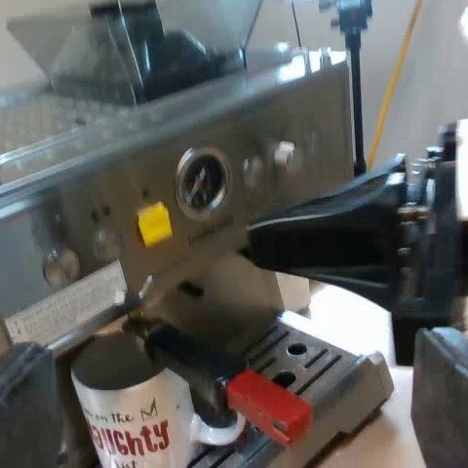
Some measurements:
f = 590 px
Camera-wise, the drip tray or the red clamp seen at x=271, y=407, which is closer? Tell me briefly.
Answer: The red clamp is nearer.
Camera-wise, the espresso machine or the mug, which is closer? Tell me briefly.
Answer: The espresso machine is nearer.
distance from the red clamp seen at x=271, y=407 to the mug seen at x=140, y=416? (in inches) Tell me briefly.
Answer: Estimated: 5.5 in.
Width of the red clamp seen at x=271, y=407 greater than 0.5 in?
Answer: Yep.
Tell me how long the red clamp seen at x=271, y=407 is, end to end. (in inches) Tell me briefly.
Answer: 1.9 in end to end.
